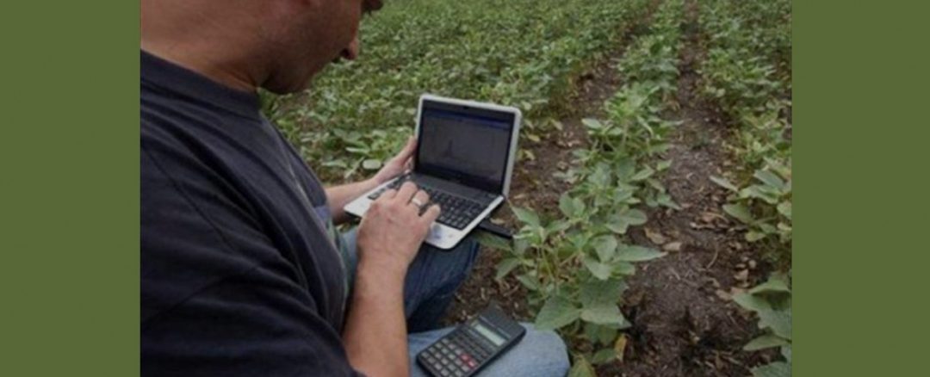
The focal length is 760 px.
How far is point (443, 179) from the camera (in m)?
1.60
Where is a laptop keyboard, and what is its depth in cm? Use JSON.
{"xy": [445, 201], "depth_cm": 152.7}
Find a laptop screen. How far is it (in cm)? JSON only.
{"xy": [464, 144], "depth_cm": 157.3}
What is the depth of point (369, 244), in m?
1.27
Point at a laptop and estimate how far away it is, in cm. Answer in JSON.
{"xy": [458, 163], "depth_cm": 158.1}
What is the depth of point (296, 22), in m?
1.00
